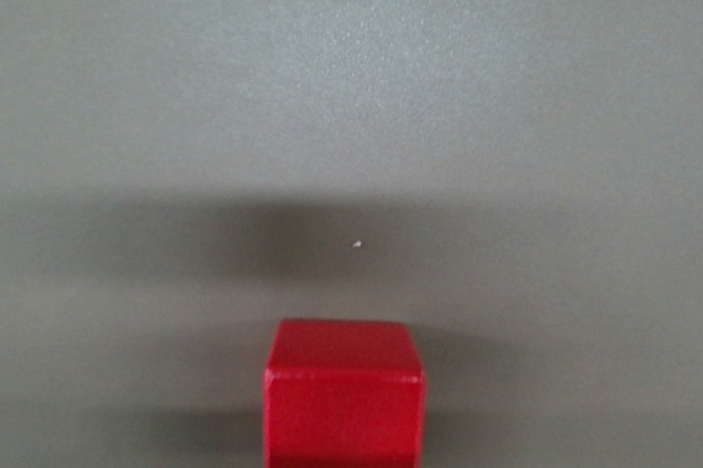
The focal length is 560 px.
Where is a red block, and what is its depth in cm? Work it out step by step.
Position in the image: (344, 381)
Endpoints: (263, 411), (422, 414)
Span in the image = √((422 − 263)² + (414 − 411)²) = 159 px
Physical span ≈ 4.9 cm
Distance = focal length × physical span / span in the image = 560 × 4.9 / 159 = 17.3 cm
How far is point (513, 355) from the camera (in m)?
0.217
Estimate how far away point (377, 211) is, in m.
0.200
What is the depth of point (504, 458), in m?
0.230
